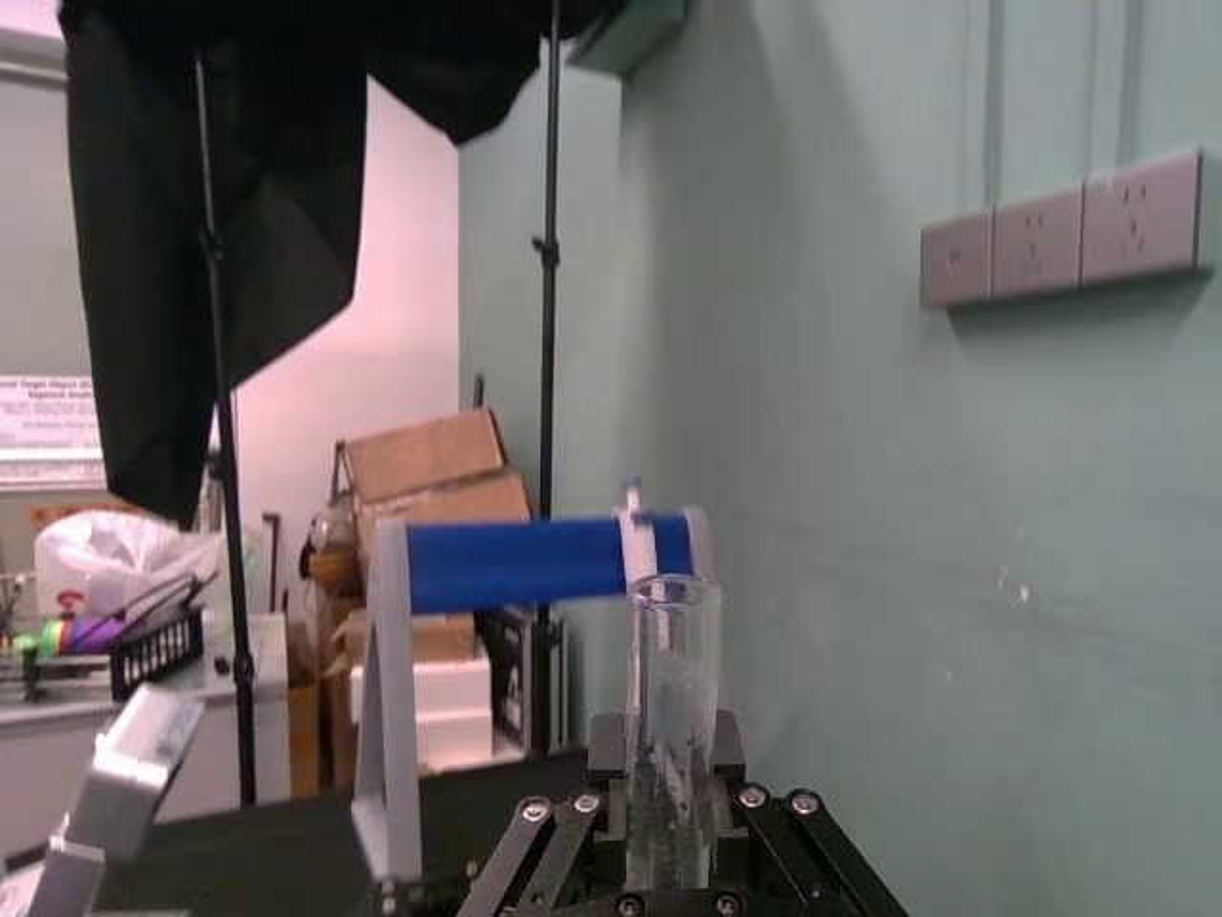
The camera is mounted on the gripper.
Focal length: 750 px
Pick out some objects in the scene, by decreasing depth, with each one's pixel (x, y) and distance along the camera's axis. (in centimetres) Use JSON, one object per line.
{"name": "cardboard box", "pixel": [304, 702], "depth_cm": 204.4}
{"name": "cardboard box", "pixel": [342, 734], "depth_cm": 197.8}
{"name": "cardboard box", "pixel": [499, 495], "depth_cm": 181.4}
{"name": "cardboard box", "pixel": [390, 465], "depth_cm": 176.4}
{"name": "cardboard box", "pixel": [436, 639], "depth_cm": 175.6}
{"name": "white foam box", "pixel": [453, 698], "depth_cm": 169.7}
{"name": "white plastic bag", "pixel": [92, 564], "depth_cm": 121.7}
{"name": "black plastic basket", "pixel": [157, 646], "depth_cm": 115.7}
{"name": "black cloth", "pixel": [289, 102], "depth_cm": 113.4}
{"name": "wall power socket", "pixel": [955, 255], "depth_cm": 76.7}
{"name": "wall power socket", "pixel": [1035, 243], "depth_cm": 69.0}
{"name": "wall power socket", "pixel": [1159, 216], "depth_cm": 59.6}
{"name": "grey plastic stand", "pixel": [386, 803], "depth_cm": 52.2}

